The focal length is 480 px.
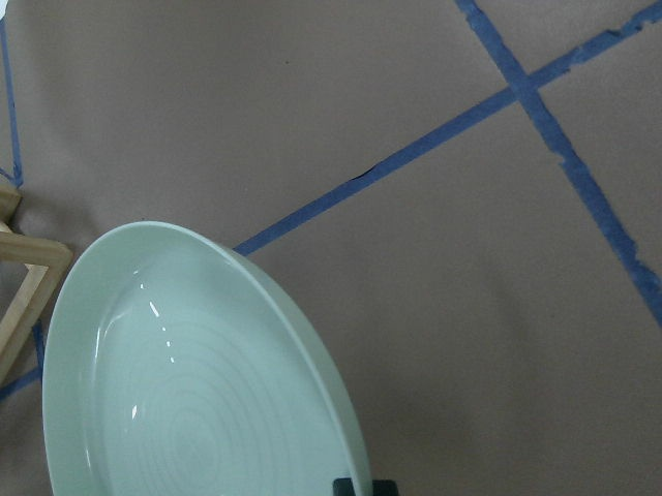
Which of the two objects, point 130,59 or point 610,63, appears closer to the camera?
point 610,63

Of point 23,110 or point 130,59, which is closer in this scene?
point 130,59

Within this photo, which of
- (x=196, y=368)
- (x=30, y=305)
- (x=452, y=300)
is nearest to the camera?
(x=196, y=368)

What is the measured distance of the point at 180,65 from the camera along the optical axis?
37.5 cm

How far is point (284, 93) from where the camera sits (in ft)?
1.055

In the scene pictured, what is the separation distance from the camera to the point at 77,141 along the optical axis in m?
0.418

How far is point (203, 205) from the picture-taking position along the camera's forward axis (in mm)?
337

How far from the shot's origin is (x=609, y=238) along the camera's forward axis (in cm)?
21.9

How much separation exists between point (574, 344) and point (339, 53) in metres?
0.218

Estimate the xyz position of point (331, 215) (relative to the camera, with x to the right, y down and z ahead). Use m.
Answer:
(0.000, -0.021, 0.287)

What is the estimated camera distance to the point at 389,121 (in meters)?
0.282

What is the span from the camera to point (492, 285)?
23.8 centimetres

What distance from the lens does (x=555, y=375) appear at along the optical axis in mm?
218

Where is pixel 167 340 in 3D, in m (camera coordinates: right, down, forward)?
(-0.076, 0.042, 0.224)

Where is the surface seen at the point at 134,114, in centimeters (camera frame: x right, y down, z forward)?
(-15.9, -11.1, 38.9)

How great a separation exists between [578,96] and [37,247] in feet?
1.249

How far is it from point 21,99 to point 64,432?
1.227ft

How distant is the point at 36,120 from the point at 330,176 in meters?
0.331

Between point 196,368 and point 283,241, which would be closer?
point 196,368

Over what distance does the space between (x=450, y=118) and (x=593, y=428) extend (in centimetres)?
16.7

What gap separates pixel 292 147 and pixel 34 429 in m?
0.301

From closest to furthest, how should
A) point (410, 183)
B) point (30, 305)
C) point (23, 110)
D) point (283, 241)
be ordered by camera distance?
point (410, 183), point (283, 241), point (30, 305), point (23, 110)

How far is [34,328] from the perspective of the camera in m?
0.396
